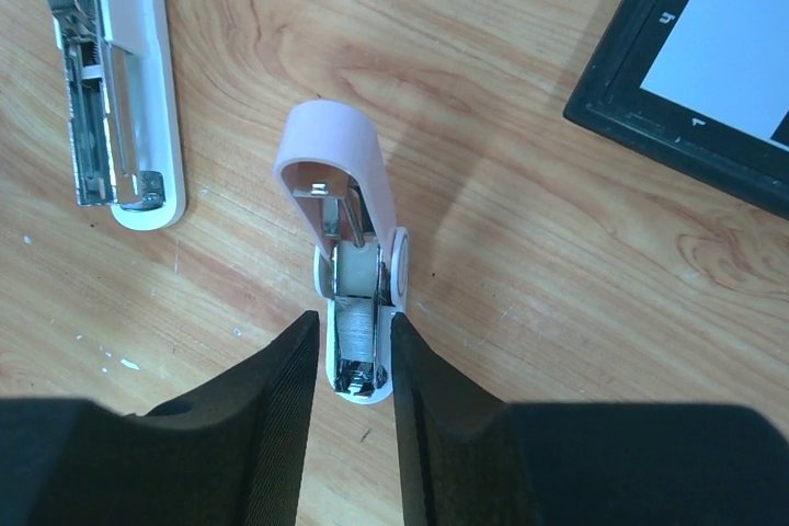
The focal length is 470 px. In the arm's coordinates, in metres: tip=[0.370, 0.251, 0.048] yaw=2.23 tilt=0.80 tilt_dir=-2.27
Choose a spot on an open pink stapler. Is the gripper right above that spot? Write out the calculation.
Open pink stapler: pixel (335, 144)
Spot straight below the gripper: (357, 318)
Error right in the image ≈ 0.007 m (measured parallel to the ground, though from here the point appears left of the landing spot)
Error up in the image ≈ 0.049 m
Image right, in the arm's axes = (cos(yaw), sin(yaw)) = (cos(2.23), sin(2.23)) = (-0.612, 0.790)
Image up, in the arm's axes = (-sin(yaw), cos(yaw)) = (-0.790, -0.612)
Move = error right × image right + error up × image up = 0.007 × (-0.612, 0.790) + 0.049 × (-0.790, -0.612) = (-0.043, -0.024) m
Goal = tip + move = (0.370, 0.251) + (-0.043, -0.024) = (0.327, 0.227) m
Length of the move = √((-0.043)² + (-0.024)²) = 0.049 m
Lined up (within 0.02 m)? 0.049 ≥ 0.02, so no
